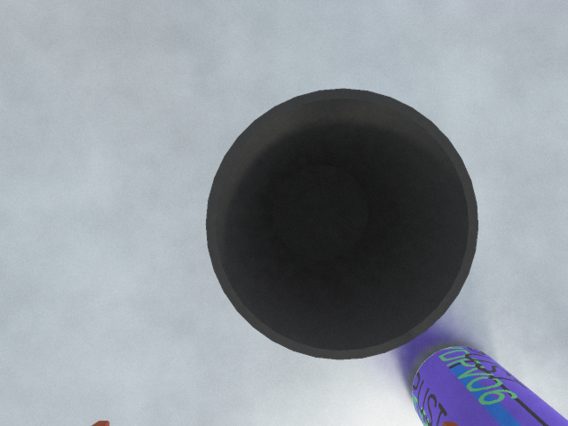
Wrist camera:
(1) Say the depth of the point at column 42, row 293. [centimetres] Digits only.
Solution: 25.4
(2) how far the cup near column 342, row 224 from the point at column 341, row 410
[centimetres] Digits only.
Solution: 10.8
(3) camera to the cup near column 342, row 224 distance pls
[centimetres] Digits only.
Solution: 24.5
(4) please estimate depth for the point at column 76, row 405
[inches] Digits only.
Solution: 10.1
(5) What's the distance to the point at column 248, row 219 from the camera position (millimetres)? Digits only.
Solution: 185
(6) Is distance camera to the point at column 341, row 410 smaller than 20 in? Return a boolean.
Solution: True
